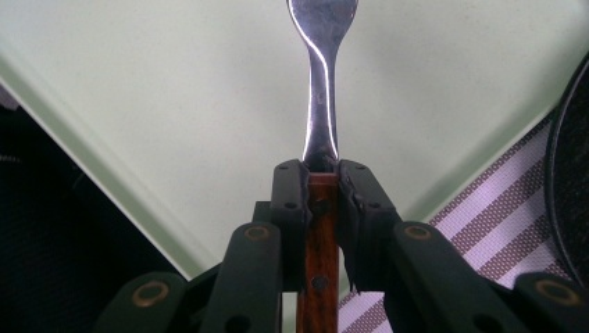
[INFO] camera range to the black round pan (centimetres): 14.1
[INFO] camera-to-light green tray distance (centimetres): 19.1
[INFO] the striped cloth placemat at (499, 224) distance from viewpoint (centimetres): 16.8
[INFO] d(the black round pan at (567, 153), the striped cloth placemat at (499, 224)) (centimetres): 4.9
